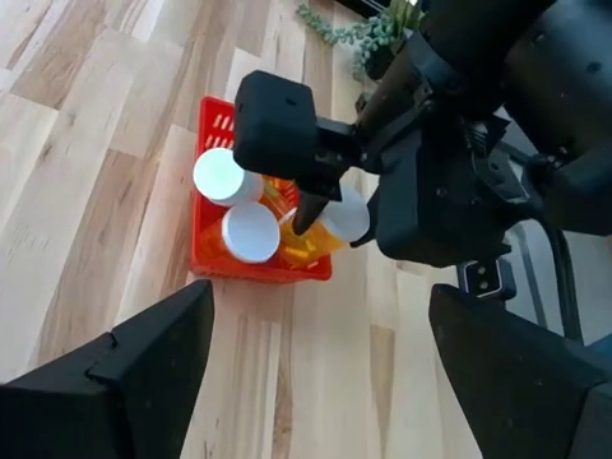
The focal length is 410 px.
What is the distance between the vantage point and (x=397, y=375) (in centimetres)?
39.6

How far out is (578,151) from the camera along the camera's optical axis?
13.4cm

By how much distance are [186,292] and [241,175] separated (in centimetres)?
19.5

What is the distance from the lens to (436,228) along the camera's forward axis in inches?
7.02

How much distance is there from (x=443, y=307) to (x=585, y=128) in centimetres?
7.6

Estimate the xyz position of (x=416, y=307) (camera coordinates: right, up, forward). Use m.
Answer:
(0.118, -0.084, 0.446)

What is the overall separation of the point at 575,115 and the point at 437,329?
0.273 feet

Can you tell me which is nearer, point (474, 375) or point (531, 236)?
point (474, 375)

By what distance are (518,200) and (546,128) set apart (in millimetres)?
52

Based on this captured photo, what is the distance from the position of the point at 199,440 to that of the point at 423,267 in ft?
0.998

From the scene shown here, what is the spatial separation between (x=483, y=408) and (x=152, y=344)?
0.068 metres

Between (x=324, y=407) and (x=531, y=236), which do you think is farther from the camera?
(x=531, y=236)

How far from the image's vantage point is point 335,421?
1.131 ft

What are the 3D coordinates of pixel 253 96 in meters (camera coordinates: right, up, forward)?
(-0.027, 0.068, 0.211)

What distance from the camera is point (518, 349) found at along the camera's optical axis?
77mm

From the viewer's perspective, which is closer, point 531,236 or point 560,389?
point 560,389

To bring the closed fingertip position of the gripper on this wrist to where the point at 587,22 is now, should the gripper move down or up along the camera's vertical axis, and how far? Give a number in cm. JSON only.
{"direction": "up", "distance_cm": 8.6}

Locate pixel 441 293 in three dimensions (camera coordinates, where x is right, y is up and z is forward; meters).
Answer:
(0.035, -0.017, 0.108)

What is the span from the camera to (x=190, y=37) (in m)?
0.447

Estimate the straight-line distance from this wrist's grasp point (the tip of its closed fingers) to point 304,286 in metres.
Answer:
0.278

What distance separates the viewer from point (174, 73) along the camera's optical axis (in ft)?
1.358

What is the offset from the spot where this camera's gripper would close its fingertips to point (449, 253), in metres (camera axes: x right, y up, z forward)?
(0.059, 0.009, 0.081)

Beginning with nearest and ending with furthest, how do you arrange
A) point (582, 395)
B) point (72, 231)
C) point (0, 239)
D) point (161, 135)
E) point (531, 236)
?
point (582, 395)
point (0, 239)
point (72, 231)
point (161, 135)
point (531, 236)

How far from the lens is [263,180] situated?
0.320 m

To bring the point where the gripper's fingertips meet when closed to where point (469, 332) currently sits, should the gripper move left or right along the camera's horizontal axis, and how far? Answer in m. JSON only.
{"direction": "right", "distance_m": 0.030}

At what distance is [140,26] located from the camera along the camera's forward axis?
418 mm

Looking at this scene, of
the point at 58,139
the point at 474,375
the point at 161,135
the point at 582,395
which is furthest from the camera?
the point at 161,135
